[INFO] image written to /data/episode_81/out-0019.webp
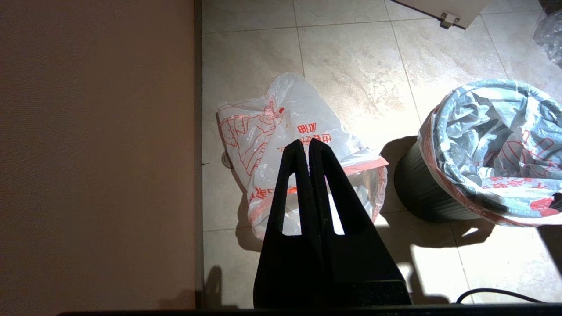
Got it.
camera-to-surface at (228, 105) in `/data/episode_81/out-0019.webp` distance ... 702mm
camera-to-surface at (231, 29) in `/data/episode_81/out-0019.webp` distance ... 888mm
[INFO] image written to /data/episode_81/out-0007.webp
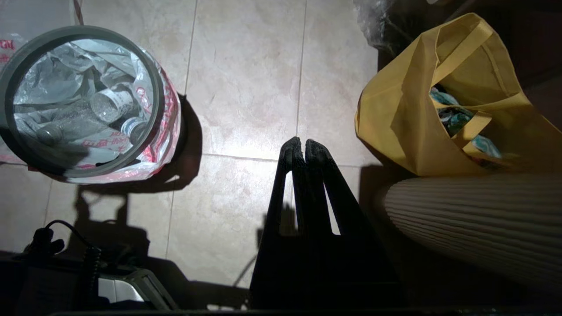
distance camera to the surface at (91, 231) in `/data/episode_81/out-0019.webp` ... 220mm
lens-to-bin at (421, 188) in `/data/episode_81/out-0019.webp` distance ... 599mm
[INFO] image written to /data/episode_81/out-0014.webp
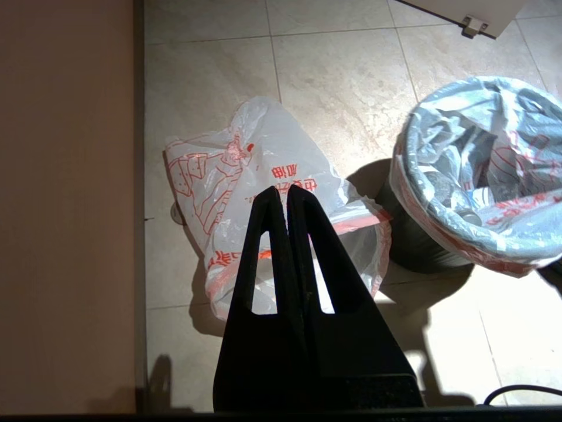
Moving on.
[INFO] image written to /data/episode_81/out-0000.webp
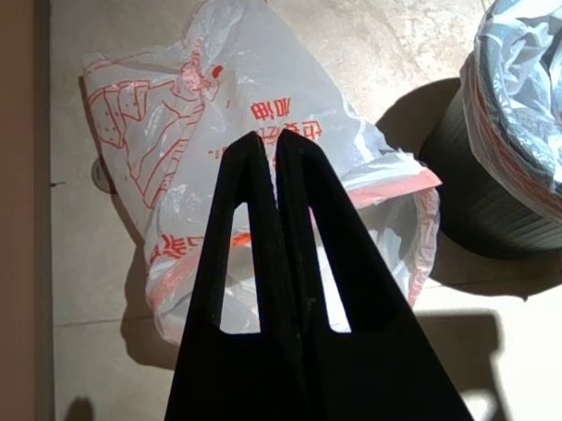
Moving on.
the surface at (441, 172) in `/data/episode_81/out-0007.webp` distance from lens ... 561mm
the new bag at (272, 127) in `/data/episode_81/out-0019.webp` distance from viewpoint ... 622mm
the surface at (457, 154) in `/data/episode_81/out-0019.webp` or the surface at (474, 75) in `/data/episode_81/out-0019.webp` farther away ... the surface at (474, 75) in `/data/episode_81/out-0019.webp`
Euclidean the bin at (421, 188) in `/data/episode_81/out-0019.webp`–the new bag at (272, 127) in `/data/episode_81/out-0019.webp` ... 343mm
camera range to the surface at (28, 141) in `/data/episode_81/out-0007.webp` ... 456mm
